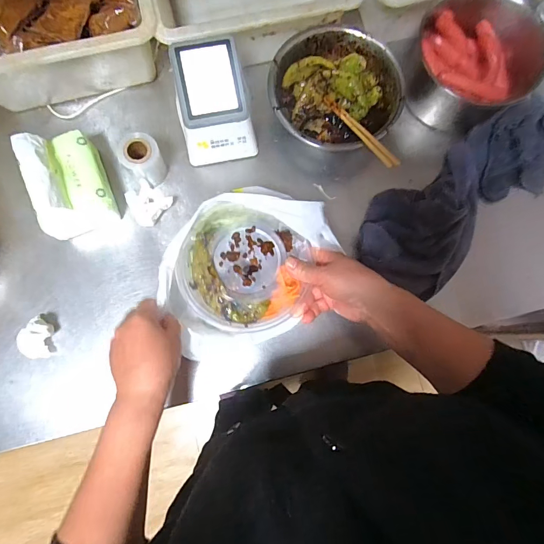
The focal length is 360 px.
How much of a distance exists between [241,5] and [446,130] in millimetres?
375

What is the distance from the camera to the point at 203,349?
1.184 metres

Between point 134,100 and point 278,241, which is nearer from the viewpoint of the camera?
point 278,241

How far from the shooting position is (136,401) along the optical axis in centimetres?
33.5

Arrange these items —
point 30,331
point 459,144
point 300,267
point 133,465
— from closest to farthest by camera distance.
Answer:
point 133,465
point 300,267
point 30,331
point 459,144

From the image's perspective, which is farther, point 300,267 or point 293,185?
point 293,185

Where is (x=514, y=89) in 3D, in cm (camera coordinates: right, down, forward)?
(33.7, -25.4, 50.2)

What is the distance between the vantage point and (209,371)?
4.040 feet

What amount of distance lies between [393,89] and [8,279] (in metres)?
0.596

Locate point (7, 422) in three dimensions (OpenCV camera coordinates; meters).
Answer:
(-0.347, 0.197, 0.472)

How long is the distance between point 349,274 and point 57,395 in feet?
1.373

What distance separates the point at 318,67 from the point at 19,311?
21.11 inches

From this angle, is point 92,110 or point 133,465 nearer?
point 133,465

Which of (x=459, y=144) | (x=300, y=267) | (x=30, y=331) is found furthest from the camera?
(x=459, y=144)

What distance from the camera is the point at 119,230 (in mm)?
511

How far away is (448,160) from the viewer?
0.539m

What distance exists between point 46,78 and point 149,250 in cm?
26.5

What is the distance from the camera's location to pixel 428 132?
56.1 cm

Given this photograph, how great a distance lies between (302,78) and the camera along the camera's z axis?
51.9 centimetres

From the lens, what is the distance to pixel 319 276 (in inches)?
16.32

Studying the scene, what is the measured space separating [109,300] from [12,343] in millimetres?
134

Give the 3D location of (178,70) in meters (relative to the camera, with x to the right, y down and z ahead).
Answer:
(-0.116, -0.250, 0.447)

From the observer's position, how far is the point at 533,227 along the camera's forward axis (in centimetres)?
73.7
